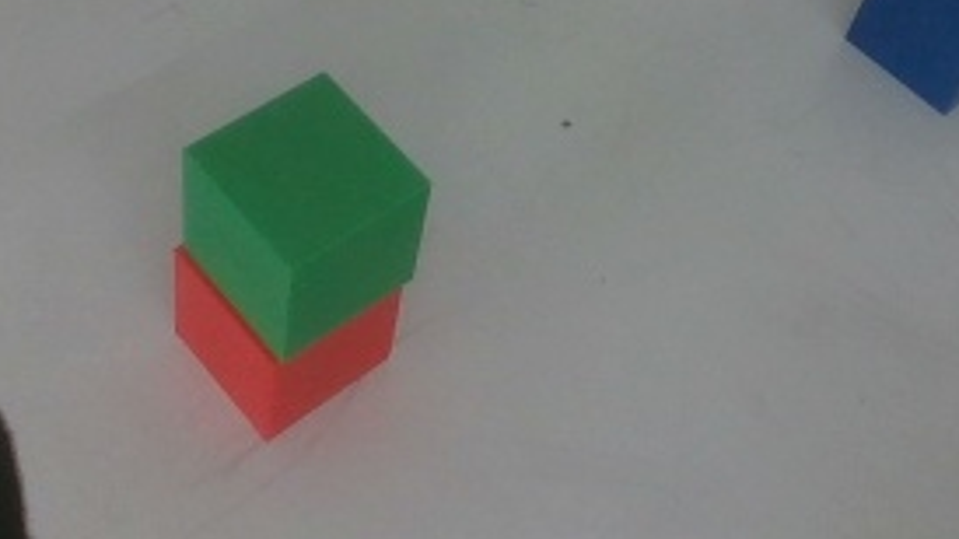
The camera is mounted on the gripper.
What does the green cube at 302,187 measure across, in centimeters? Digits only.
6.7

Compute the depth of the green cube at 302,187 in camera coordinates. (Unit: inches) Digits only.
17.3

